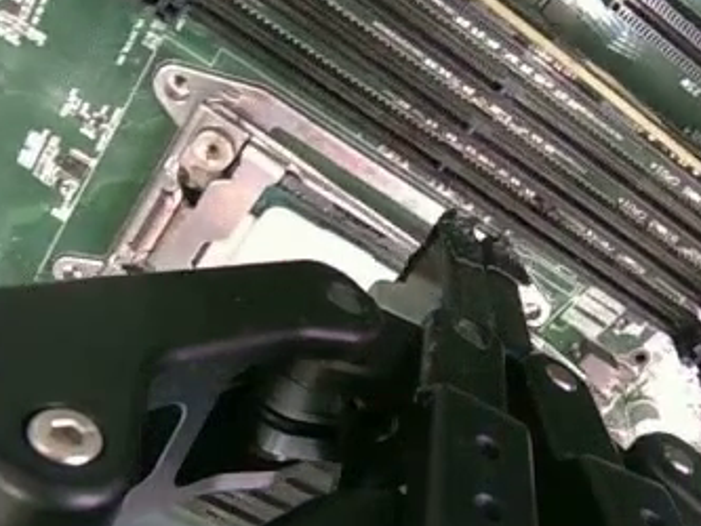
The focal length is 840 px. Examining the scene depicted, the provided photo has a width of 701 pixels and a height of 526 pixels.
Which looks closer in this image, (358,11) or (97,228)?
(358,11)

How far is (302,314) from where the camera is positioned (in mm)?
104

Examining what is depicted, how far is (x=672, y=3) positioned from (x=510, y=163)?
44 millimetres

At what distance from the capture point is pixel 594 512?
0.089 meters

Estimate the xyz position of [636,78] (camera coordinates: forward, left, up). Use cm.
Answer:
(16.8, -5.8, 3.7)

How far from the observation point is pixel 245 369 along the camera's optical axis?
0.335 ft

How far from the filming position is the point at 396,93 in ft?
0.560

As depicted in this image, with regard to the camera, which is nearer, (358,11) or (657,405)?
(358,11)

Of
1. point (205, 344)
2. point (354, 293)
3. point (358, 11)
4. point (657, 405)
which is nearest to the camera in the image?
point (205, 344)

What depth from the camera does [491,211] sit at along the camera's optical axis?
183mm

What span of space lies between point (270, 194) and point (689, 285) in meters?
0.097

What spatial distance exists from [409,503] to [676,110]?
0.398 ft

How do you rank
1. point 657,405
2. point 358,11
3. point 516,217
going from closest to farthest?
point 358,11 < point 516,217 < point 657,405

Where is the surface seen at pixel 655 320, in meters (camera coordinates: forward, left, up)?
(0.192, -0.072, -0.014)

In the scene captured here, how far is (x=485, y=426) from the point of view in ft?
0.304

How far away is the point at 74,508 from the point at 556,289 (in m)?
0.145

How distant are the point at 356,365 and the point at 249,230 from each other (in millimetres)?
82

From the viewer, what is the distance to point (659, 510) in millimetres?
91

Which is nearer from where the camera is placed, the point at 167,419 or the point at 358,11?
the point at 167,419

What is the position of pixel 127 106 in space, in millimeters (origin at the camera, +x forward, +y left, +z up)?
(180, 46, 32)

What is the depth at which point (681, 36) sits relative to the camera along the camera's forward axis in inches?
6.02

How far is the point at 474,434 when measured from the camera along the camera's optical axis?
91 mm

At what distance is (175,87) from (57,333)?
0.341 ft
